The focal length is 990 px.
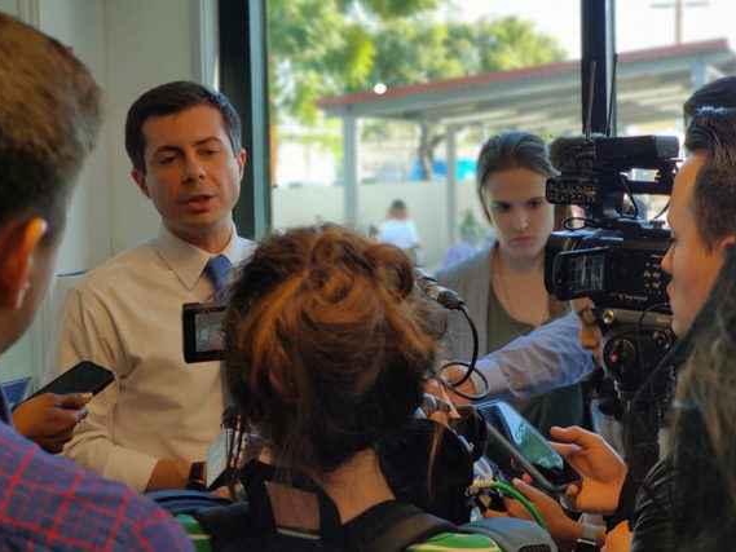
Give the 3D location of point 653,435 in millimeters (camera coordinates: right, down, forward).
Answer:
(401, 223, 1394)

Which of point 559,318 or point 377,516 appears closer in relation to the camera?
point 377,516

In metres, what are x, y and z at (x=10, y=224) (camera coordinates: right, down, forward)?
(-0.26, -0.04, 0.72)

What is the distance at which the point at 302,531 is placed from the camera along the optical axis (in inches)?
41.9

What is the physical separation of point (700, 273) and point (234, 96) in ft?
7.24

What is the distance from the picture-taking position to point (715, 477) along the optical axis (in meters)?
0.83

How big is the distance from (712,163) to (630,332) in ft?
1.55

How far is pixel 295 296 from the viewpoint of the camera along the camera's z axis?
3.49ft

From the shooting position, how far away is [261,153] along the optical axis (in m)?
3.24

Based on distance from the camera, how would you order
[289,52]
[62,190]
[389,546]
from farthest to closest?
[289,52] > [389,546] > [62,190]

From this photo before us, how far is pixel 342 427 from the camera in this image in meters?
1.07

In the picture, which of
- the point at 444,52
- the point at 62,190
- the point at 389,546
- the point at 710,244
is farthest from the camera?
the point at 444,52

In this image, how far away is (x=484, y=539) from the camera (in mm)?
1050

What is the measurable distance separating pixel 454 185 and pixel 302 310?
321 inches

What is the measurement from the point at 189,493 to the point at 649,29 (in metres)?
2.46

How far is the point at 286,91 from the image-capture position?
26.1ft

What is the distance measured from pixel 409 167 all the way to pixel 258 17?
21.7ft

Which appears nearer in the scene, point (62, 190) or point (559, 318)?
point (62, 190)

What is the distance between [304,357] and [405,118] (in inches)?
267

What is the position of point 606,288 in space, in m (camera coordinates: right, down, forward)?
(0.41, 0.02, 1.70)

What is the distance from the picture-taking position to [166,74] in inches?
121

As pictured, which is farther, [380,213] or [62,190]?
[380,213]

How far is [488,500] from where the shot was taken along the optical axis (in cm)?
136
